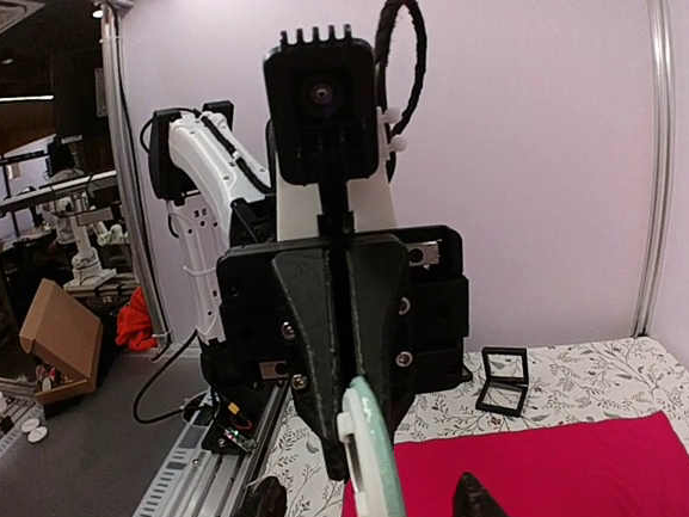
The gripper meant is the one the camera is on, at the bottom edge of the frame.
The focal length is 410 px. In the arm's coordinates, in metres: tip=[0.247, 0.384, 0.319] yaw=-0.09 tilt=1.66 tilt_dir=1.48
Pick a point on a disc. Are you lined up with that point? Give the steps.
Disc: at (380, 508)
Spot straight below the gripper: (367, 492)
Error right in the image ≈ 0.003 m
Error up in the image ≈ -0.021 m
Image right, in the arm's axes = (cos(yaw), sin(yaw)) = (cos(-0.09), sin(-0.09)) = (0.996, -0.090)
Image up, in the arm's axes = (-sin(yaw), cos(yaw)) = (0.090, 0.996)
Move = error right * image right + error up * image up = 0.003 * (0.996, -0.090) + (-0.021) * (0.090, 0.996) = (0.001, -0.021) m
New position = tip + move = (0.247, 0.384) + (0.001, -0.021) = (0.248, 0.363) m
Distance to move = sqrt(0.001^2 + (-0.021)^2) = 0.021 m
Lined up (within 0.02 m)? 0.021 >= 0.02, so no
